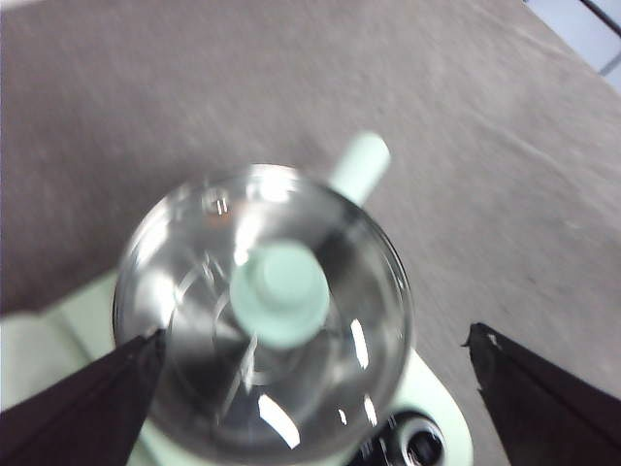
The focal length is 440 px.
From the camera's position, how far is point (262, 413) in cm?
21.9

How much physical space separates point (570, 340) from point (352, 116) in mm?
323

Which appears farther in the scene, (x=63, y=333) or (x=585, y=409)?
(x=63, y=333)

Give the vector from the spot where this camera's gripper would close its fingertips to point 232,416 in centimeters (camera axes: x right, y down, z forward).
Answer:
(-4.2, 5.9, 9.2)

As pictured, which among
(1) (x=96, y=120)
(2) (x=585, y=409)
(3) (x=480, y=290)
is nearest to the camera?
(2) (x=585, y=409)

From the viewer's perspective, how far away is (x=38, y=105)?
0.403 m

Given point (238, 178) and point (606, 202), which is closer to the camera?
point (238, 178)

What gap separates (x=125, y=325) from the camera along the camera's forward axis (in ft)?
0.708

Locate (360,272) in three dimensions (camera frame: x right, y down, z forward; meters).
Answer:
(0.025, 0.023, 0.261)

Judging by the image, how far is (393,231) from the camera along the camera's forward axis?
0.445m

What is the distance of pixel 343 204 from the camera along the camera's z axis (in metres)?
0.269

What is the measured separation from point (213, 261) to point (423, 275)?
0.247 metres

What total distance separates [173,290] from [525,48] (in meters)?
0.624

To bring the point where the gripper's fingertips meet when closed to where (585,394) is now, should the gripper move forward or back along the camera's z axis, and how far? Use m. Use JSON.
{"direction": "back", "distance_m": 0.041}

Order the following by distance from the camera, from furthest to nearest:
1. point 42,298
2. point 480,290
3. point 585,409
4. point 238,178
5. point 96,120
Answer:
point 480,290, point 96,120, point 42,298, point 238,178, point 585,409

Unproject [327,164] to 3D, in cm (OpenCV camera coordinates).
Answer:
(1.0, -7.2, 45.8)

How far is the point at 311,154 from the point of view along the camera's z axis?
0.457 metres

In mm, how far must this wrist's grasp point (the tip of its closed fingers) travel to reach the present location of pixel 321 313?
95

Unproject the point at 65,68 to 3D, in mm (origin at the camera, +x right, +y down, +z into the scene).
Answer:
(-243, -159, 426)

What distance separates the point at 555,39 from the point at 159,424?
0.738 metres

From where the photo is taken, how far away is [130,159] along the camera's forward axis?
1.322ft

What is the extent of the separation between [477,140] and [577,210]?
0.143m

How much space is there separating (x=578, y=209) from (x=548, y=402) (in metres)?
0.518

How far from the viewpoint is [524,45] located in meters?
0.639

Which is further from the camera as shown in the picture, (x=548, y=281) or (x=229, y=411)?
(x=548, y=281)

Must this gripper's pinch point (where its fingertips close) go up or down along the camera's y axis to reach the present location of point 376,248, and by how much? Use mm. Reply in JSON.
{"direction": "up", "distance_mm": 21}

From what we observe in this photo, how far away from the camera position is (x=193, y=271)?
24.3cm
